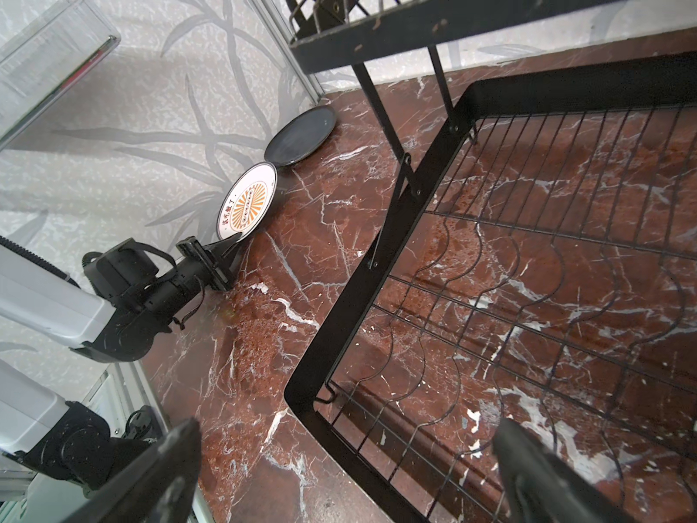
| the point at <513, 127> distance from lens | 393 millimetres |
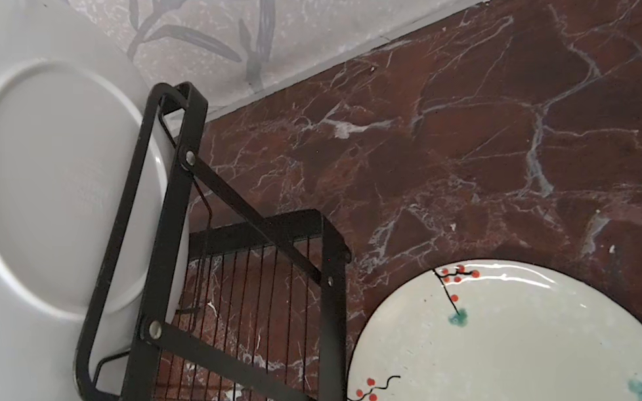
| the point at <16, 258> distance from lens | 150 millimetres |
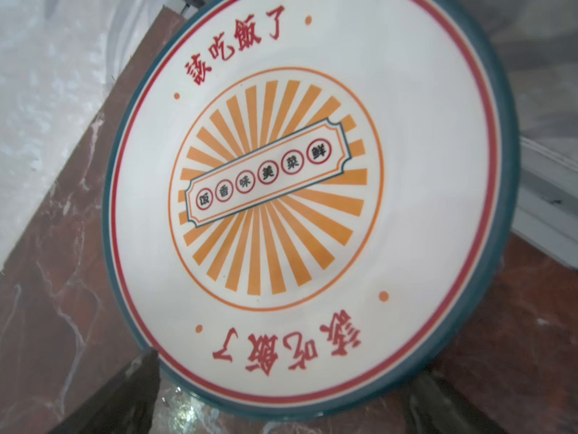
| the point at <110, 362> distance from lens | 157 millimetres |
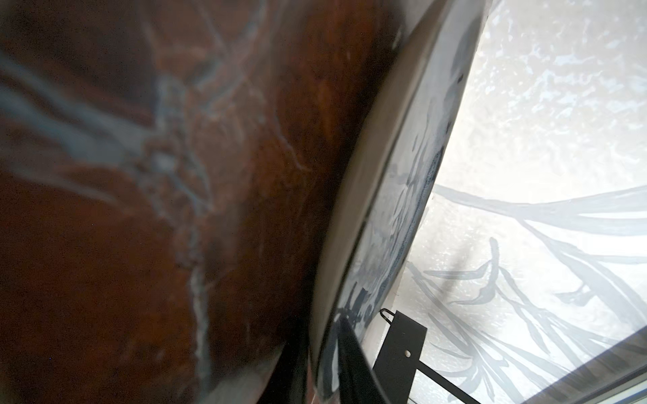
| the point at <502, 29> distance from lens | 292 millimetres |
